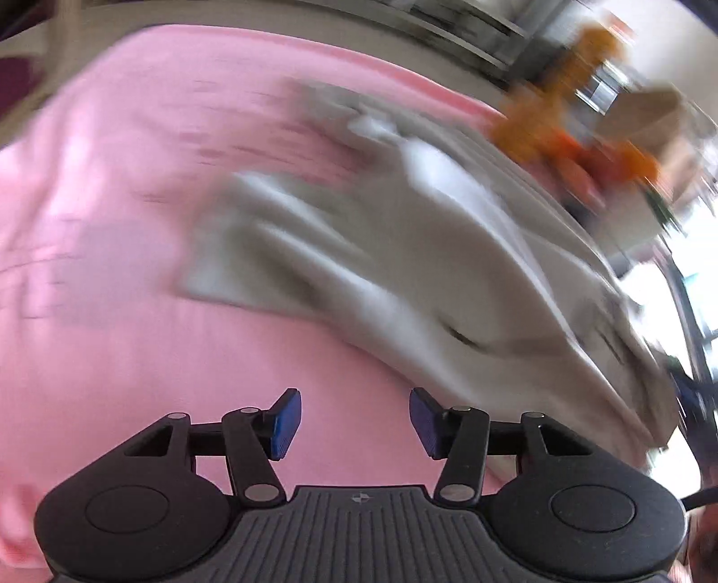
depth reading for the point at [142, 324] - 14.3 cm.
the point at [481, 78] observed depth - 167.9 cm.
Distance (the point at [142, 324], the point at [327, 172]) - 17.1 cm.
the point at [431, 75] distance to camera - 136.0 cm.
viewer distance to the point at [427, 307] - 20.6 cm.
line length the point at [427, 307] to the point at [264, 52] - 35.0 cm.
